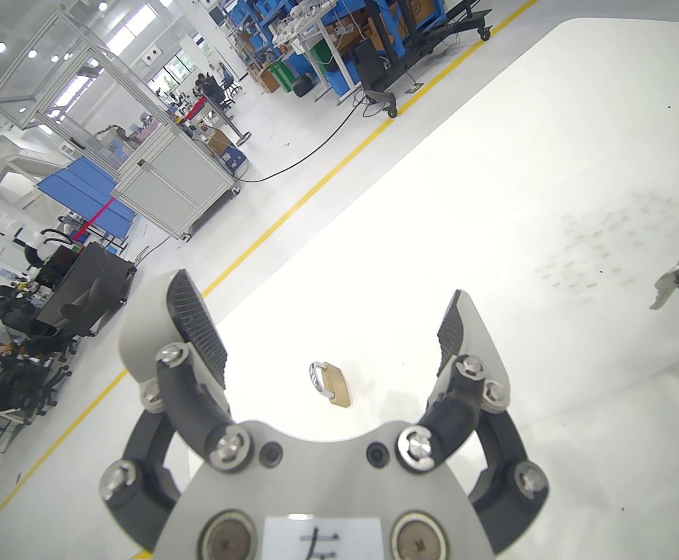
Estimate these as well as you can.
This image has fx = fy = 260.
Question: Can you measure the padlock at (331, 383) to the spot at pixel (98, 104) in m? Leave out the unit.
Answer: 3.52

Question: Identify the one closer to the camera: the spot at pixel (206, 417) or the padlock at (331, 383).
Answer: spot at pixel (206, 417)

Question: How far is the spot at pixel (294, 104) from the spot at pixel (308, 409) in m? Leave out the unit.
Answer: 4.17

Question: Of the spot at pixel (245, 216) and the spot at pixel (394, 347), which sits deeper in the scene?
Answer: spot at pixel (245, 216)

